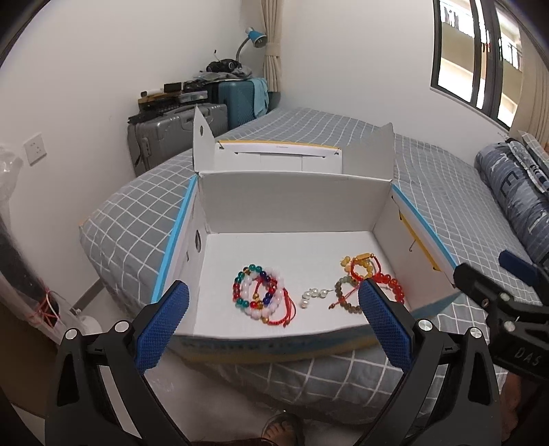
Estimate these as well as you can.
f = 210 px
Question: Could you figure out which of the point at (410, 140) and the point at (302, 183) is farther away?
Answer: I'd go with the point at (410, 140).

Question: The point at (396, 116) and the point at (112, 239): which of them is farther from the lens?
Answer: The point at (396, 116) lies farther out.

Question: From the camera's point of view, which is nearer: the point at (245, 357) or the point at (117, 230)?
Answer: The point at (245, 357) is nearer.

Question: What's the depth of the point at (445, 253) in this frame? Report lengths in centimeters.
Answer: Approximately 21.0 centimetres.

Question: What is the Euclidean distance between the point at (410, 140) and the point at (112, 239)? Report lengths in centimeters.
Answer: Roughly 145.1 centimetres.

